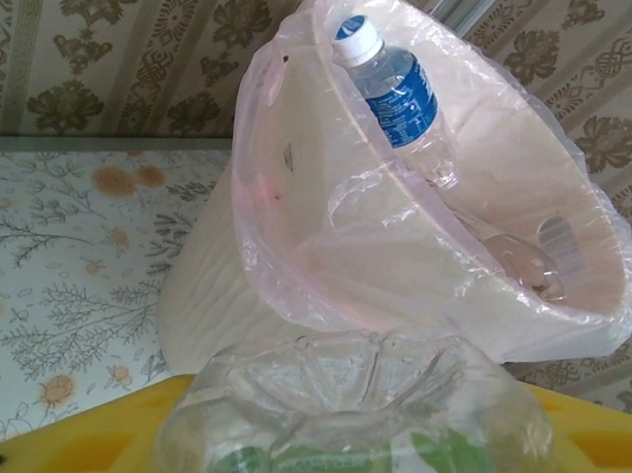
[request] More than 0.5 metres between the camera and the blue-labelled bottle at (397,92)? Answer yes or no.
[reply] No.
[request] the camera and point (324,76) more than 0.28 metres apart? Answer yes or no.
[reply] No.
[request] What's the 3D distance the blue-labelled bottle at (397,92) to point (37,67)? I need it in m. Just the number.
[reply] 0.320
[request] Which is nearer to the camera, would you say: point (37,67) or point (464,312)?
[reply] point (464,312)
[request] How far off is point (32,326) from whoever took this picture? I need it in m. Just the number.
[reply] 0.363
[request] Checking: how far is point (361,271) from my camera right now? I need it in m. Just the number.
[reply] 0.205
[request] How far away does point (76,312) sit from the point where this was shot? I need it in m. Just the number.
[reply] 0.387
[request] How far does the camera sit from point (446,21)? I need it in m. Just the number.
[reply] 0.609
